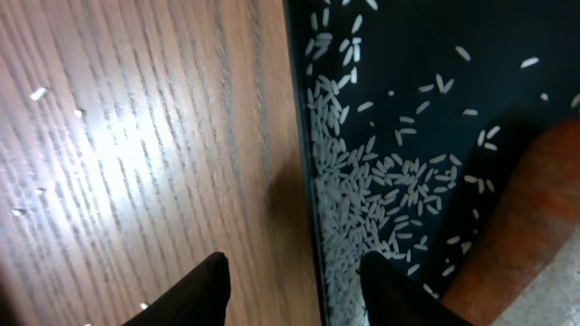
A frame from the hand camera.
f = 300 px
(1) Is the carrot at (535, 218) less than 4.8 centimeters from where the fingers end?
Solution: no
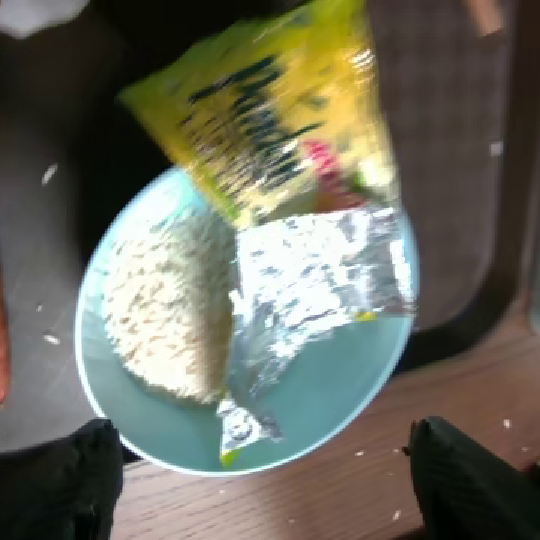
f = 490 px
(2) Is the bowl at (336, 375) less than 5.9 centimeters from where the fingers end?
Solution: no
